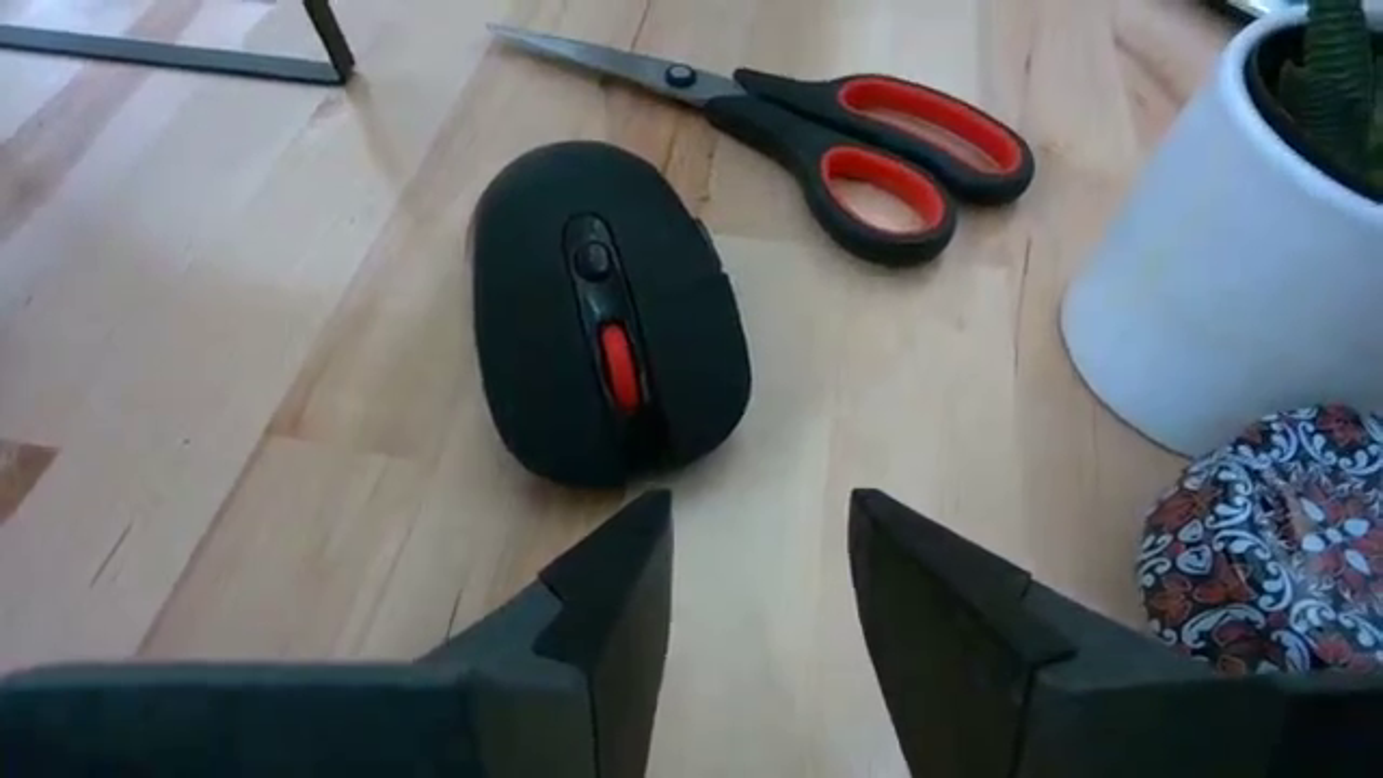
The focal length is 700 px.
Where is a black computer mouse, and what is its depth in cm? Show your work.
Location: (610, 336)
Edge pixels: (477, 345), (725, 276)
Size in the image = √((725 − 477)² + (345 − 276)²) = 257 px
True size ≈ 5.9 cm
Depth = focal length × true size ÷ size in the image = 700 × 5.9 ÷ 257 = 16.1 cm
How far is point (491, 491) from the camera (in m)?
0.166
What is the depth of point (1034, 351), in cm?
19.0
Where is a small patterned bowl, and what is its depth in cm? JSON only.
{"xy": [1276, 539], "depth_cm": 11.9}
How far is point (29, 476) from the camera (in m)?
0.166
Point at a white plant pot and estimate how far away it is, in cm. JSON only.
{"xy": [1232, 273], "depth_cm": 13.7}
